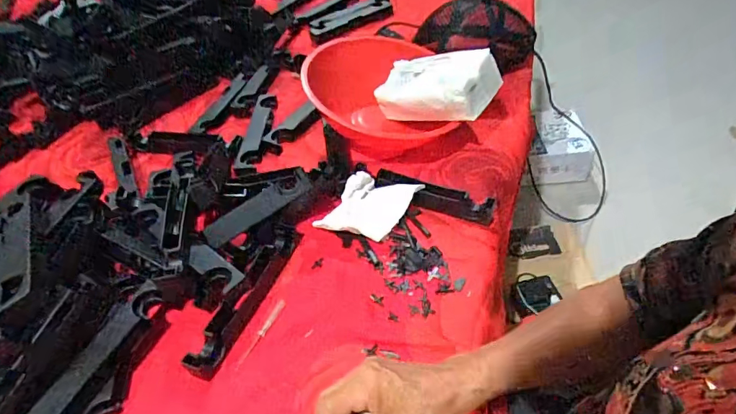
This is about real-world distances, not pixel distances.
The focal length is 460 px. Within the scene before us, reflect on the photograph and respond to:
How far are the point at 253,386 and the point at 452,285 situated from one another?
0.786 feet

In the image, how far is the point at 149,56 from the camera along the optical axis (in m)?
0.90

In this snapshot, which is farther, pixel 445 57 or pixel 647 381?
pixel 445 57

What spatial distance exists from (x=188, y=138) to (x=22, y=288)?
36.8cm

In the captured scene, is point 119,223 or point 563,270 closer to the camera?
point 119,223

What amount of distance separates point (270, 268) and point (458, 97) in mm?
329

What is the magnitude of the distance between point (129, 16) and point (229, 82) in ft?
0.81

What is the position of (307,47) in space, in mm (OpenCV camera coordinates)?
(-137, -358, 1033)

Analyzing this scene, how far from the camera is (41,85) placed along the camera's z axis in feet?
2.80

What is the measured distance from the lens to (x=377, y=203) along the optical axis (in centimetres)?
59.2

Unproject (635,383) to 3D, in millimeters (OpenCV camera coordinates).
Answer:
(157, 103, 269)

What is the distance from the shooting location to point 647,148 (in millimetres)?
1608

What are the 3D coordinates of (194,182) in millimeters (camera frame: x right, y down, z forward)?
(-224, -32, 593)

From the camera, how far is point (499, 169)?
27.06 inches

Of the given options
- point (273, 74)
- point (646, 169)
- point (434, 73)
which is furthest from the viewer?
point (646, 169)

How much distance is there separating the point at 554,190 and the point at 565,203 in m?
0.07

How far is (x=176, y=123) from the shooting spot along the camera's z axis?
92.7 cm

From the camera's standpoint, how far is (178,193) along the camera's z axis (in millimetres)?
588

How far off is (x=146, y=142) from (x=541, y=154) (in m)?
0.99

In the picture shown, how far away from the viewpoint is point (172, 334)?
1.693ft

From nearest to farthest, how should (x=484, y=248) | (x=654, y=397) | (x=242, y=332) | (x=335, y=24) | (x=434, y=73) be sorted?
(x=654, y=397) < (x=242, y=332) < (x=484, y=248) < (x=434, y=73) < (x=335, y=24)

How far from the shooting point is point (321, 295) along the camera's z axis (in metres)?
0.54

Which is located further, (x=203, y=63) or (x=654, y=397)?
(x=203, y=63)
